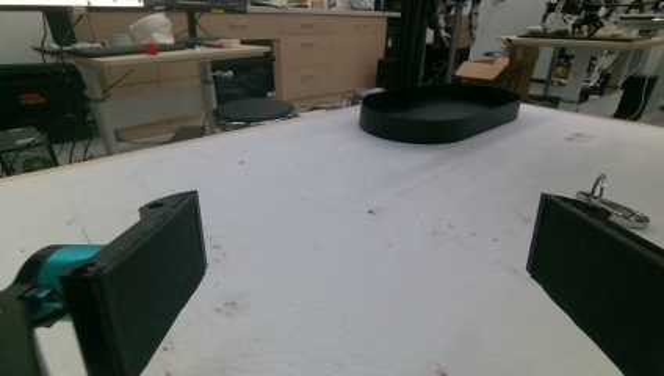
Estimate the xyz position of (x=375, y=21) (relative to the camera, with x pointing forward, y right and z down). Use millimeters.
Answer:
(3165, 400, -1559)

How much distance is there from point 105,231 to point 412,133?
12.48 inches

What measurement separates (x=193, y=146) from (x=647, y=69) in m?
3.380

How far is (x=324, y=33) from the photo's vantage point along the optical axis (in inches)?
113.50

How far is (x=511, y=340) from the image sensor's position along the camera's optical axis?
0.523 ft

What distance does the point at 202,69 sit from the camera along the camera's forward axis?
191.0cm

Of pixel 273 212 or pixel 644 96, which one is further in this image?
pixel 644 96

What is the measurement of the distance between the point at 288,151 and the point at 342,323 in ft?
0.800

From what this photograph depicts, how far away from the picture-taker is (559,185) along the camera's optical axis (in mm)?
310

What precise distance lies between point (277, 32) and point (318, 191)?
2658 mm

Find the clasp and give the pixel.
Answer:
(611, 206)

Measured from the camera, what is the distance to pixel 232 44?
63.56 inches

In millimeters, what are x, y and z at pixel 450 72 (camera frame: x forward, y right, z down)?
(3203, 1115, -1088)

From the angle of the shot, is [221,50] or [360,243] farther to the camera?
[221,50]

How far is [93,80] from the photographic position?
1.484 metres

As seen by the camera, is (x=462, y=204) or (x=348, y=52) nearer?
(x=462, y=204)

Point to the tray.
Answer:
(437, 112)

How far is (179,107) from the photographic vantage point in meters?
1.862

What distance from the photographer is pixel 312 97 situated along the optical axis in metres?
3.040
